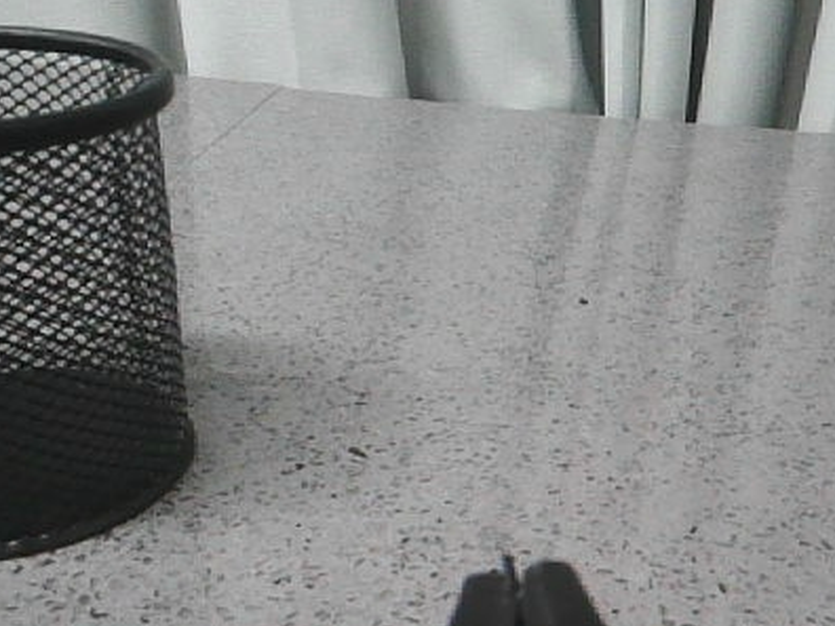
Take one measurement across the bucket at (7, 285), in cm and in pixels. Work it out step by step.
Actual size: about 12.5 cm
Edge pixels: (16, 28), (16, 557)
Size in pixels = 557 - 28 = 529 px
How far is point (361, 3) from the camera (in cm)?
57.4
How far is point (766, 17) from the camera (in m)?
0.580
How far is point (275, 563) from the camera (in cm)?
22.9
